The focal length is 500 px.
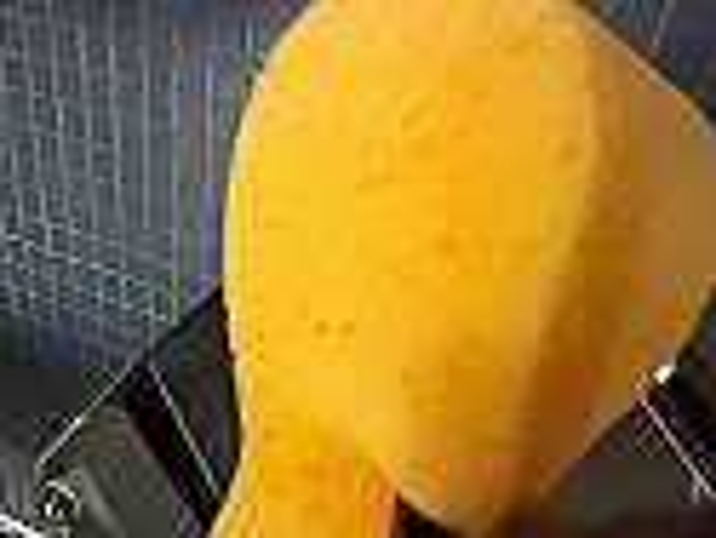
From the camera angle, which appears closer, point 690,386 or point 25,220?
point 690,386

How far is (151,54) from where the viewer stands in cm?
64.5

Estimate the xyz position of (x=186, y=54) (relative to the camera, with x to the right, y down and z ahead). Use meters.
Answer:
(-0.214, -0.268, 0.628)

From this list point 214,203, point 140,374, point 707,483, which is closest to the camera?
point 707,483

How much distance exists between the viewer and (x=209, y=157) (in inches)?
26.59

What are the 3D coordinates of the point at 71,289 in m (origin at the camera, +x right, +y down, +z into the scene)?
(-0.495, 0.035, 0.869)

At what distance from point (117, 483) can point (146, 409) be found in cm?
9.8

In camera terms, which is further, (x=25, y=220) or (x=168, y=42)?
(x=25, y=220)

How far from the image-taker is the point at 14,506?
1.25 metres

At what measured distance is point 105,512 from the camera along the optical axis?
55.5cm

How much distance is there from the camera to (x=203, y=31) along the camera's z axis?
0.61m

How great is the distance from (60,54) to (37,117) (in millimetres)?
114

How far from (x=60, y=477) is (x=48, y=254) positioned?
0.44m

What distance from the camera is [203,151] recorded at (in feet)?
2.21

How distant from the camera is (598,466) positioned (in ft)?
0.98

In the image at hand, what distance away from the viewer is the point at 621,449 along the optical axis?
0.29 metres

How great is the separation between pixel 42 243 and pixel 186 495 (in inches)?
22.70

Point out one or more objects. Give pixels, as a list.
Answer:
- orange sponge (472, 260)
